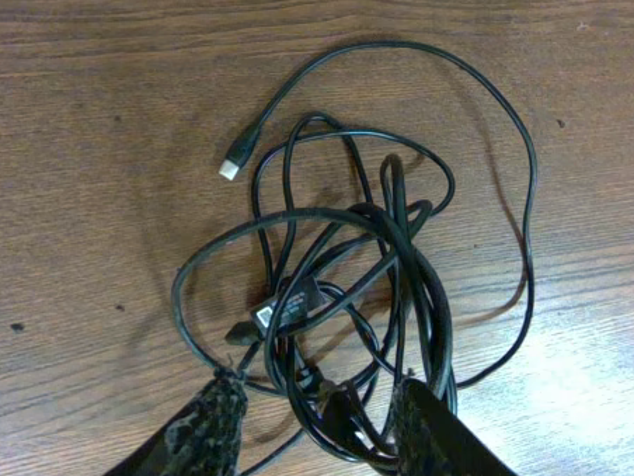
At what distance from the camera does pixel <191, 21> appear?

About 21.9cm

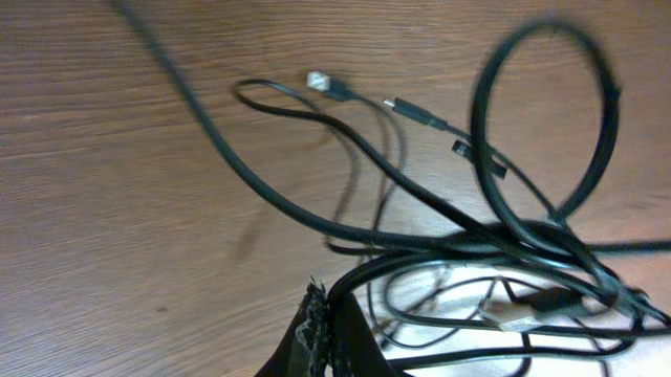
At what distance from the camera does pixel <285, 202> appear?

About 24.4cm

